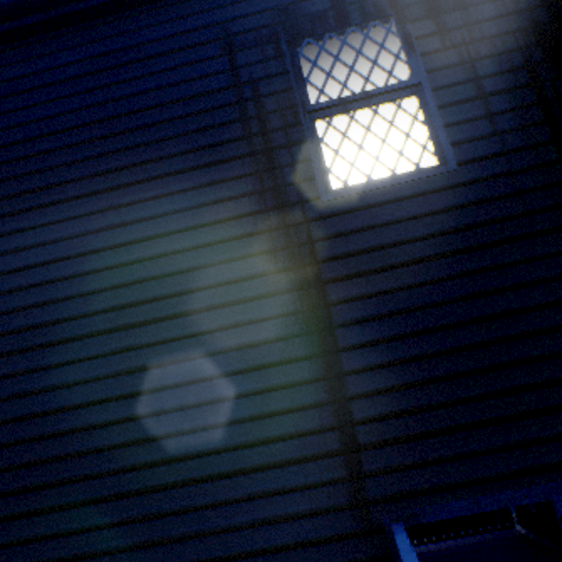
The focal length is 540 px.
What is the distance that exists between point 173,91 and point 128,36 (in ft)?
2.51

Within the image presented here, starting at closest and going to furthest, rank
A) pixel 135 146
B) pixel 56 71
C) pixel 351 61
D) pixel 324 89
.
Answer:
pixel 135 146 → pixel 56 71 → pixel 351 61 → pixel 324 89

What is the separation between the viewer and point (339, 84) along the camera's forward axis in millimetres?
6457

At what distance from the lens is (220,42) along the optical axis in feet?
15.0

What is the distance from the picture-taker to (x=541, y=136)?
4016 mm

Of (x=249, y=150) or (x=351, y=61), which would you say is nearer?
(x=249, y=150)

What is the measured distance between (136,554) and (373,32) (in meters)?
5.32

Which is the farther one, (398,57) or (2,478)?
(398,57)

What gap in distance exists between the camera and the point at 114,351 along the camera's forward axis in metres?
3.99

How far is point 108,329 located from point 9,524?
149 centimetres

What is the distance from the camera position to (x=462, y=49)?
14.0 ft

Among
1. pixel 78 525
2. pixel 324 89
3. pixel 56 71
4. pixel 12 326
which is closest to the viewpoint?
pixel 78 525

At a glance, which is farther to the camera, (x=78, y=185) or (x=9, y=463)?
(x=78, y=185)

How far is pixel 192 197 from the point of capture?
424 centimetres

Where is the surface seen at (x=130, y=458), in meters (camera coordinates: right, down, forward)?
(-1.06, 1.25, 3.78)

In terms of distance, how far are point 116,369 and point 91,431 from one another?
47 centimetres

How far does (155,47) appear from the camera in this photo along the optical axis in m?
4.66

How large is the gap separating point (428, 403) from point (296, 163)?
2.03 m

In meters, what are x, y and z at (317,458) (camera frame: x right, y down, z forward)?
(0.24, 1.19, 3.63)

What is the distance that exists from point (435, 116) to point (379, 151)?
4.24m

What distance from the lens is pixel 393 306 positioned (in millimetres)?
3826

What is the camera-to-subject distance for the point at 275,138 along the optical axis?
14.0ft

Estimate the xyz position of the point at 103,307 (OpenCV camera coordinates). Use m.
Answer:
(-1.37, 0.20, 4.09)
